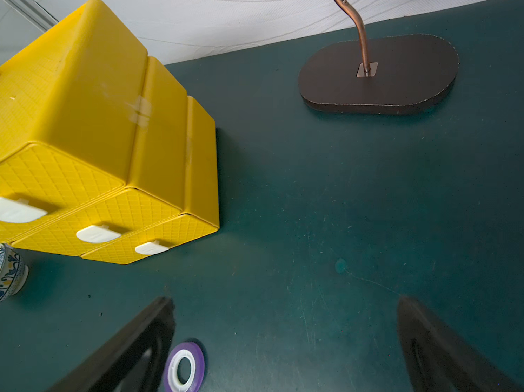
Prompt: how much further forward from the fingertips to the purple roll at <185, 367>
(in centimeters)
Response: Looks like 10 cm.

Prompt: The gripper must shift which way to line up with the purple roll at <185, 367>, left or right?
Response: That's left.

